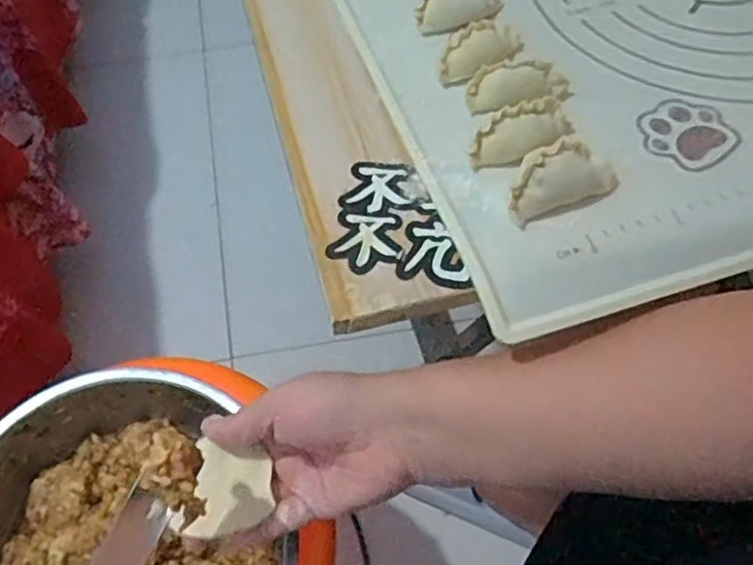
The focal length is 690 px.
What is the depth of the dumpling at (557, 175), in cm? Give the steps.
Opposite edges: (509, 209), (612, 169)
Real size ≈ 5.7 cm
Size in the image = √((612 - 509)² + (209 - 169)²) = 110 px
Distance = focal length × real size / size in the image = 690 × 5.7 / 110 = 35.8 cm
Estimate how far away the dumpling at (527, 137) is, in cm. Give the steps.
Opposite edges: (470, 162), (562, 107)
Real size ≈ 5.8 cm
Size in the image = √((562 - 470)² + (162 - 107)²) = 107 px
Distance = focal length × real size / size in the image = 690 × 5.8 / 107 = 37.4 cm
